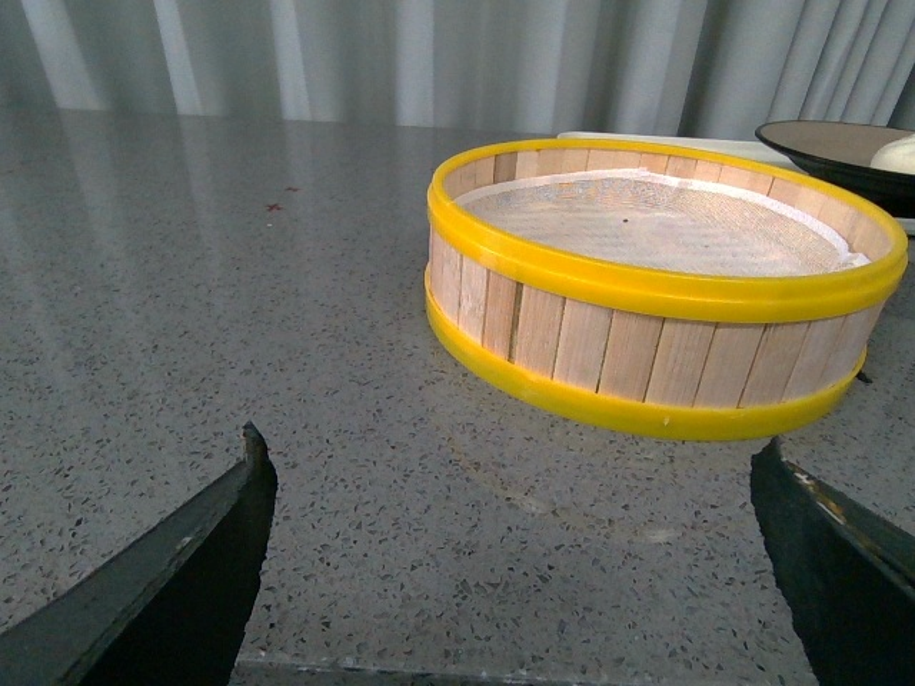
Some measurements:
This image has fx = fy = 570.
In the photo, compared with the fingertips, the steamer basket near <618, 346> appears higher.
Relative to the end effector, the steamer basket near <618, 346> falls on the right.
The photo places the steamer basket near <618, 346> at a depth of 20.6 cm.
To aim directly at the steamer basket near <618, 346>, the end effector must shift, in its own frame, down.
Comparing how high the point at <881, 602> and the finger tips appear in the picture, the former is lower.
